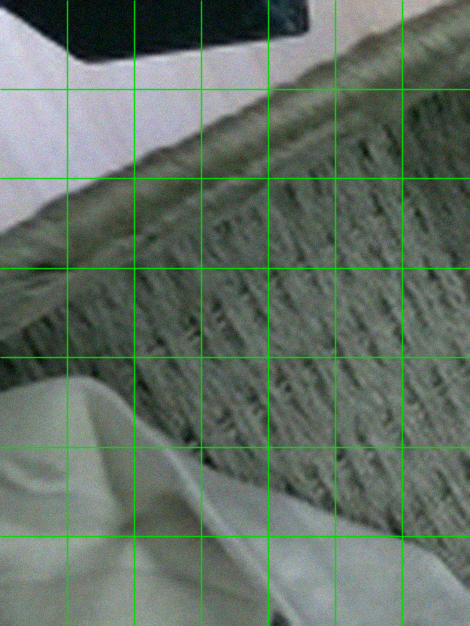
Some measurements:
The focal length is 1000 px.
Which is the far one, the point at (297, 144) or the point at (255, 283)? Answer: The point at (255, 283).
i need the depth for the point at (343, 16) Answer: 12.4 in.
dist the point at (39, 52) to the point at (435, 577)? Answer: 6.9 in.
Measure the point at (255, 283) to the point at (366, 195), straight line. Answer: 1.8 in.
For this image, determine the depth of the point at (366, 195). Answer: 11.8 in.
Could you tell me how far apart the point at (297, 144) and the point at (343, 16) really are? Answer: 6.4 in.
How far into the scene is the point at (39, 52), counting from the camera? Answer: 11.0 in.
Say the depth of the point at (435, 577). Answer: 10.3 in.
